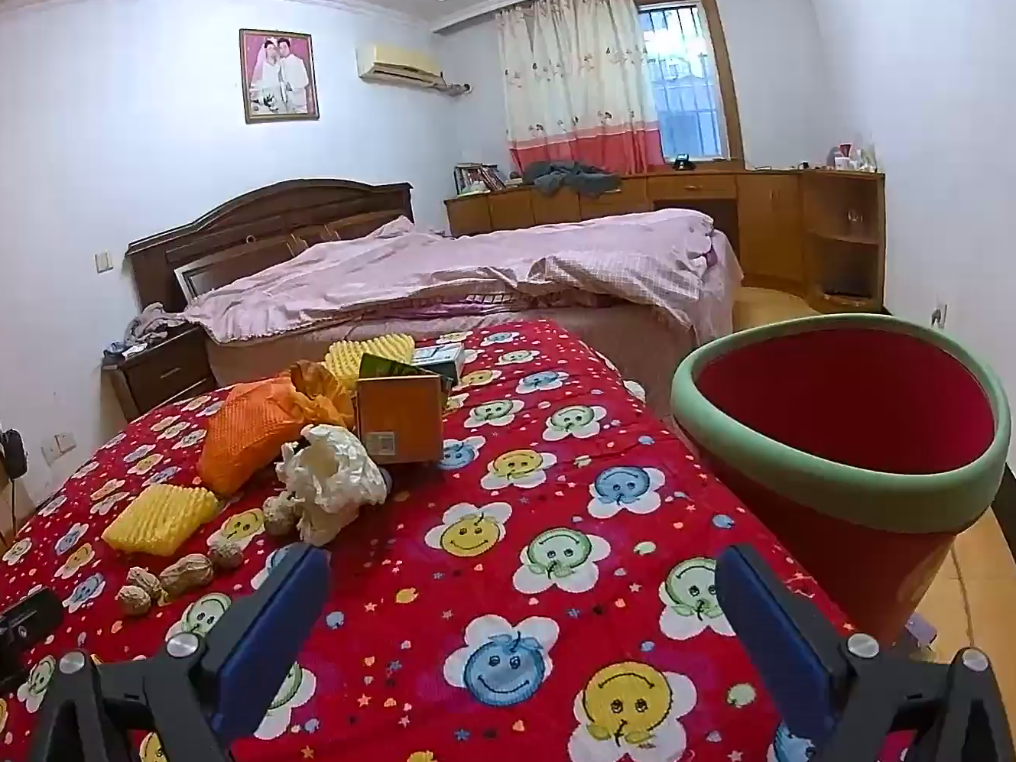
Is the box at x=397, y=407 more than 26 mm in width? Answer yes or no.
yes
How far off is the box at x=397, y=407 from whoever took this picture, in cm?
~23.1 cm
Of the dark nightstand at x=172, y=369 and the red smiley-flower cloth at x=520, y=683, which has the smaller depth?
the red smiley-flower cloth
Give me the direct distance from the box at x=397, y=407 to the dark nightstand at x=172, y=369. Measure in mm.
~1880 mm
